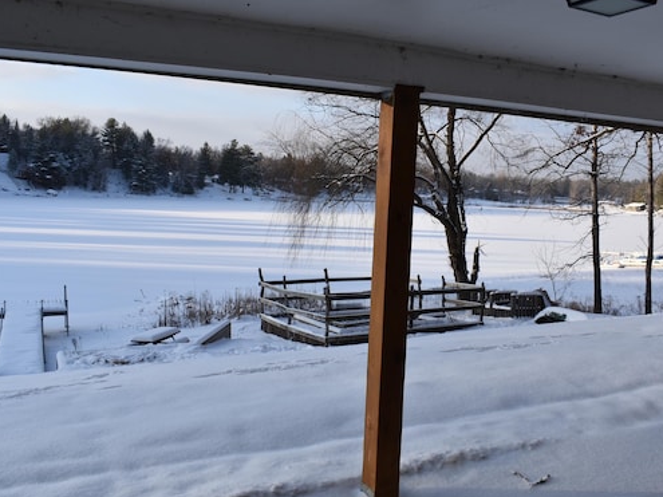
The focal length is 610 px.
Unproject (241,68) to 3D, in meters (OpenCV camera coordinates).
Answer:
(-0.33, -0.67, 2.29)

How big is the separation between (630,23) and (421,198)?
44.9 ft

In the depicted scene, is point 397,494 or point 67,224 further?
point 67,224

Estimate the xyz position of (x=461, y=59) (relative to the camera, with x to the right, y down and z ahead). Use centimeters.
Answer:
(57, -83, 267)

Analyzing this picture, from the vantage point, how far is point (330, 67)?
2403 millimetres

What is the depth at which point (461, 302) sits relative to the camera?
1159 cm

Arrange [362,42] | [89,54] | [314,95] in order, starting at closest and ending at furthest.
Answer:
[89,54] < [362,42] < [314,95]

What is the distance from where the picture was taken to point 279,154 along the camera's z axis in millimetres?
14784

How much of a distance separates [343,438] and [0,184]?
57.7 metres

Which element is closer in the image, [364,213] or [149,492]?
[149,492]

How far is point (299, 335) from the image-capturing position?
10.5 meters

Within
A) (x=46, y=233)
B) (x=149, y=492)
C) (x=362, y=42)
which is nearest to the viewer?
(x=362, y=42)

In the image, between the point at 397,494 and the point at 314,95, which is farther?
the point at 314,95

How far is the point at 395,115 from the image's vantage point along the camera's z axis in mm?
2562

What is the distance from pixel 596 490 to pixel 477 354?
9.22ft

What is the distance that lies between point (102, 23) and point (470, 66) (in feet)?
4.98

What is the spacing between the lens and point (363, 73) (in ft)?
8.09

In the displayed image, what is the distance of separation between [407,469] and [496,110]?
6.22ft

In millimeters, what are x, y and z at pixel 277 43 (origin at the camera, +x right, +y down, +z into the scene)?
(-201, -774, 2320)

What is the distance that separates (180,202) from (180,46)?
2302 inches

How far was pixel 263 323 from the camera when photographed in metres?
11.7

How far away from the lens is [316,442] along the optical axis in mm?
3538

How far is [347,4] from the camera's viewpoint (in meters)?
2.06
